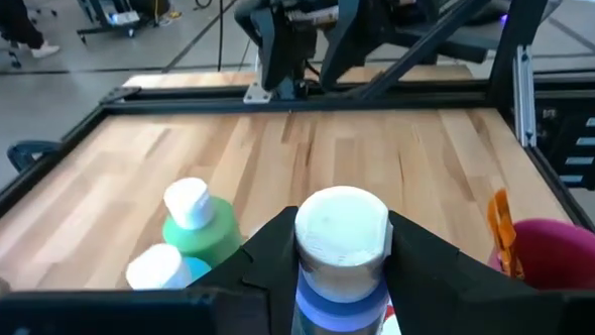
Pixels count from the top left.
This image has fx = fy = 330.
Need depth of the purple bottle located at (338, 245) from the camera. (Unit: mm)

Around 85 millimetres

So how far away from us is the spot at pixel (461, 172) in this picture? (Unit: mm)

Around 437 millimetres

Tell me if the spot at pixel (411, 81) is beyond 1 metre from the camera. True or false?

False

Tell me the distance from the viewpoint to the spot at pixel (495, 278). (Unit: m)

Around 0.061 metres

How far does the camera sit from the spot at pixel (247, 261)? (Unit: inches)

Around 2.7 inches

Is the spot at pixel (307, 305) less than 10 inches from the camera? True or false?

True

